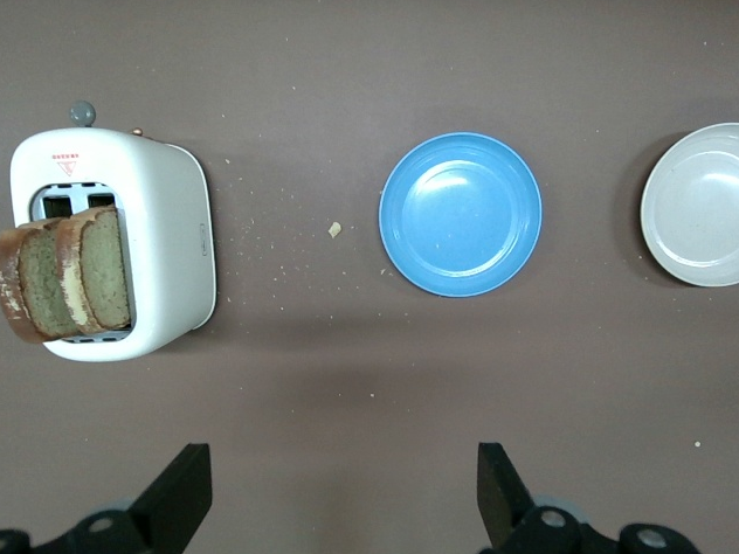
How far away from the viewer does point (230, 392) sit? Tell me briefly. The depth of point (230, 392) is 60.9 cm.
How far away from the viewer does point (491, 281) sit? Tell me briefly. The depth of point (491, 281) is 56.7 cm.
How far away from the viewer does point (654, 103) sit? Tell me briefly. The depth of point (654, 103) is 54.9 cm.
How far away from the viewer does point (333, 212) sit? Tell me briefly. The depth of point (333, 212) is 57.3 cm.
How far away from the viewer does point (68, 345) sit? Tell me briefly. The depth of point (68, 345) is 43.4 cm.
